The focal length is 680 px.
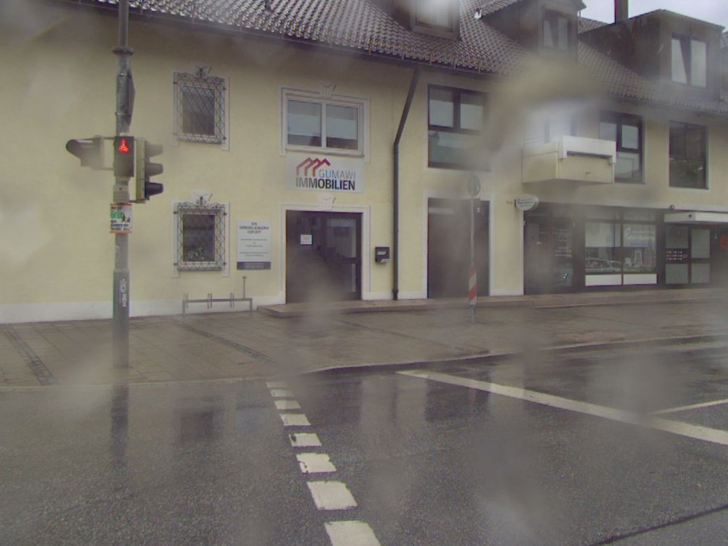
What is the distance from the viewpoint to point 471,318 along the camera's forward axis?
14.5m

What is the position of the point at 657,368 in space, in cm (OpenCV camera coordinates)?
(387, 120, 938)

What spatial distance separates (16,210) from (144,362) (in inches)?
154

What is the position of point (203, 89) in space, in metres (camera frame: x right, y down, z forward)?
(-3.70, -4.07, 15.38)

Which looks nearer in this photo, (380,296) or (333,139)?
(380,296)

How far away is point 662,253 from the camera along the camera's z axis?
78.7ft

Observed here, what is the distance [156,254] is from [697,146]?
20.0 meters

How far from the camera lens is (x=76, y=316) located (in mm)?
13423

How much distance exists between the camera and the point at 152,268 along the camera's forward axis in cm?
1428

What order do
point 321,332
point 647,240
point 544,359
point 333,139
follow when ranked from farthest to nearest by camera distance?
point 647,240 → point 333,139 → point 321,332 → point 544,359

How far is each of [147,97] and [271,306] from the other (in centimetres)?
505

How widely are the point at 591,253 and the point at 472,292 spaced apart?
12547 mm

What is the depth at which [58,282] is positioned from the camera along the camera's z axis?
13250mm

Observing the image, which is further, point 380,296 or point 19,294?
point 380,296

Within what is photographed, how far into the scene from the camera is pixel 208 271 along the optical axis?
14994 millimetres

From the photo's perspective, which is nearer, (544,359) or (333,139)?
(544,359)

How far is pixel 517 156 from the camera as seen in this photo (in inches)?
788

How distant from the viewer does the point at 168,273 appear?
14.5 meters

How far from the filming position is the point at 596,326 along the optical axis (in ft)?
45.4

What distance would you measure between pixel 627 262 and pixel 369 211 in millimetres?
10155

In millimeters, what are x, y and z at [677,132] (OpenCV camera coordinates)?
(11580, -5037, 26076)

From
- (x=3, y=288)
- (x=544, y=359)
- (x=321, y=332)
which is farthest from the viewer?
(x=3, y=288)

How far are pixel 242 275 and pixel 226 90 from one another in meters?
4.03
